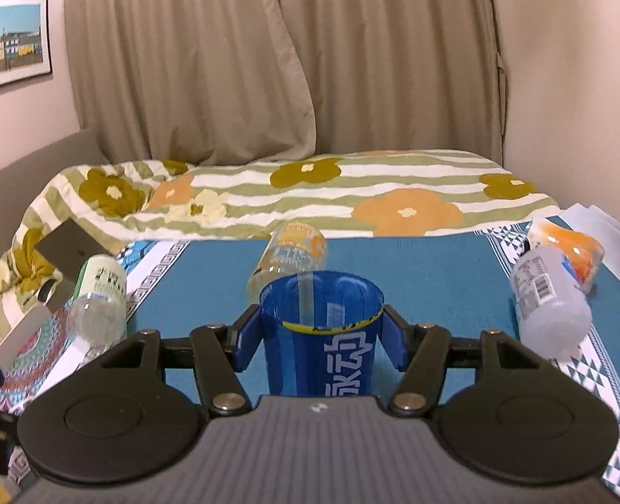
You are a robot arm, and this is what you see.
Q: the blue translucent cup at <322, 336> vs the blue table mat at <437, 274>, which is further away
[a] the blue table mat
[b] the blue translucent cup
A: [a]
Q: Out of the spot at <177, 253> and the spot at <420, 116>, which one is the farther away?
[a] the spot at <177, 253>
[b] the spot at <420, 116>
A: [b]
Q: Distance of the spot at <296, 336> from the lens?
[a] 11.6 cm
[b] 27.4 cm
[c] 42.2 cm
[d] 17.8 cm
A: [a]
Q: What's the camera's distance to the spot at <473, 250>?
[a] 30.6 cm
[b] 16.5 cm
A: [a]
